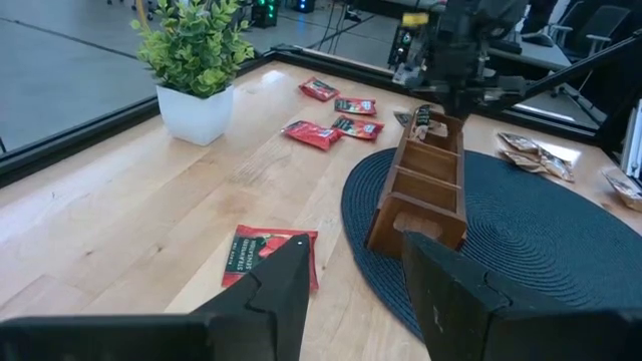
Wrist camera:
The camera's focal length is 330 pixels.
Determine how far the end effector tips are from the red tea sachet located at 364,129. (in centimeters) roughly 42.6 centimeters
